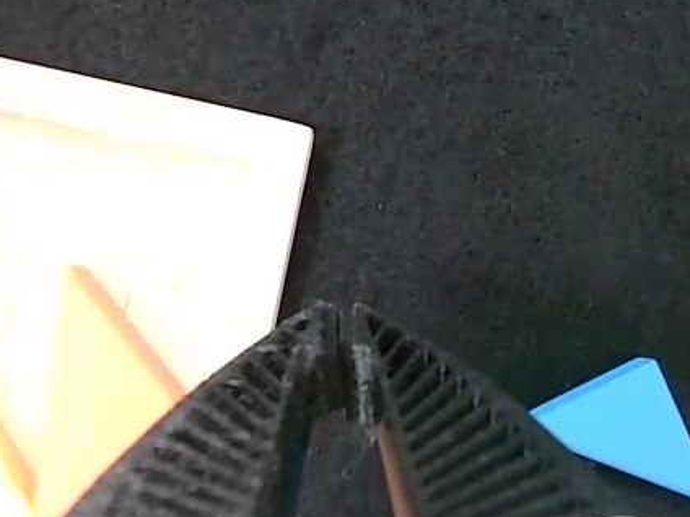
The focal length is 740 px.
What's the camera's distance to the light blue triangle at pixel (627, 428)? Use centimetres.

15

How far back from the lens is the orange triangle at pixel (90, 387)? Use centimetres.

15

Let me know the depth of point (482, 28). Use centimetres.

16

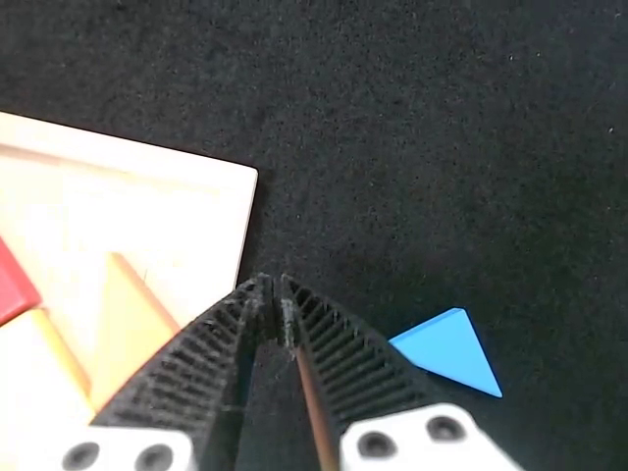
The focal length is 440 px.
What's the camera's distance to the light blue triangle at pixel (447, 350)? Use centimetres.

16

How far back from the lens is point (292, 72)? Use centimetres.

17

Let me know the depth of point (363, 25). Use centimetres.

17

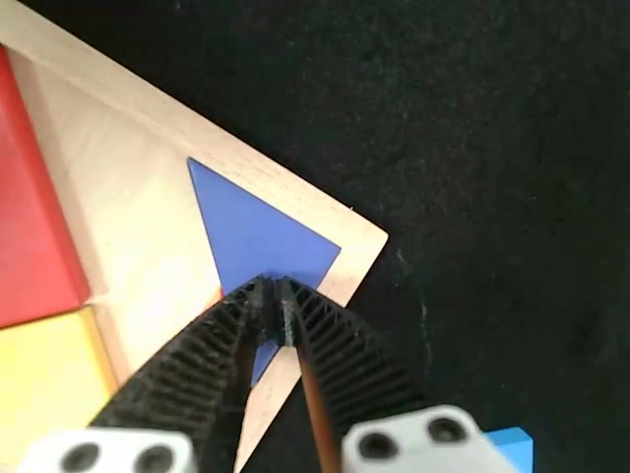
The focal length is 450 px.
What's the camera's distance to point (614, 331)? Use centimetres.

15

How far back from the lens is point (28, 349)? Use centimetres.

12

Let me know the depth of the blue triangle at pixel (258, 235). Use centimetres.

13

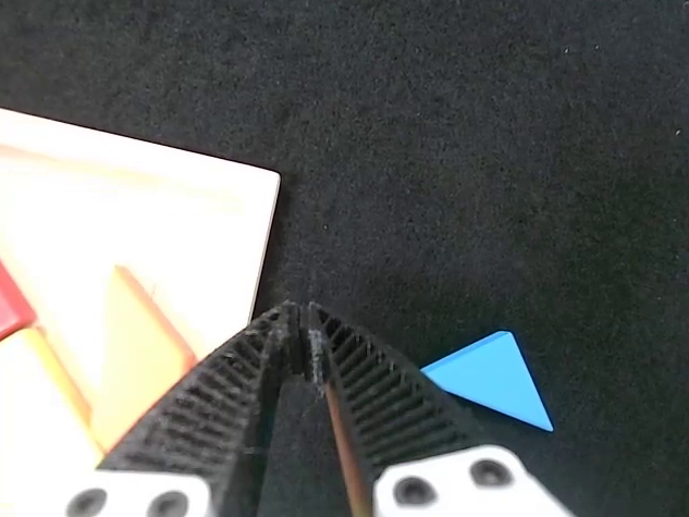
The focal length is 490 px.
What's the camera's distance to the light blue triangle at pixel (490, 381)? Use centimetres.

16

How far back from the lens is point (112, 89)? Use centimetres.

16

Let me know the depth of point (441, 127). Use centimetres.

17

